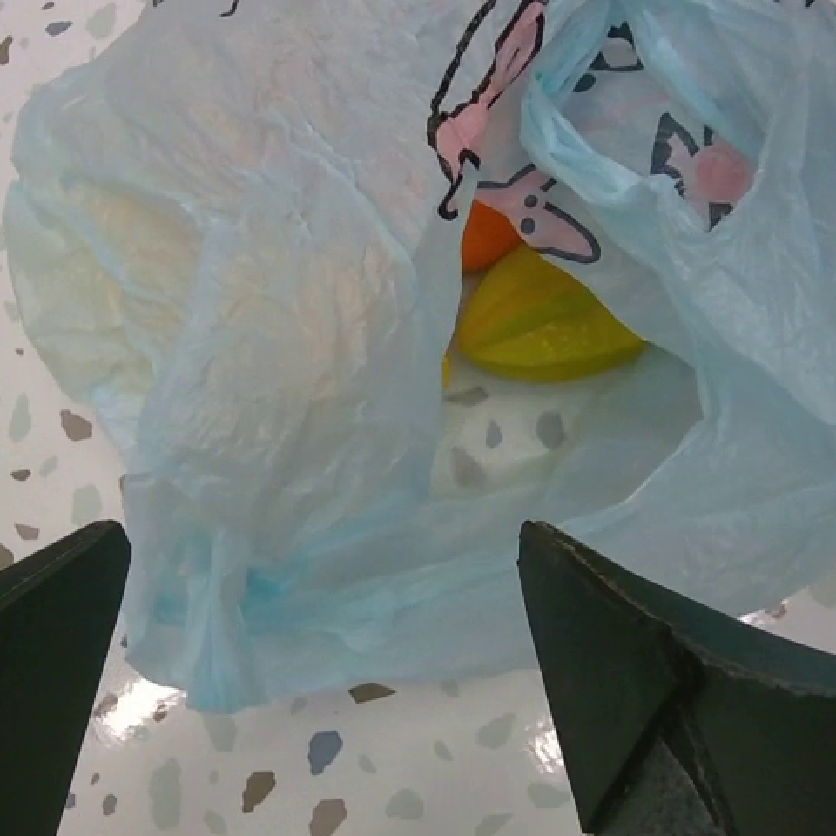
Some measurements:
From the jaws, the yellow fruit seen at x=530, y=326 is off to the right as seen in the photo.
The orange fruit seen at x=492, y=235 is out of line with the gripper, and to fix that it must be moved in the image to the left.
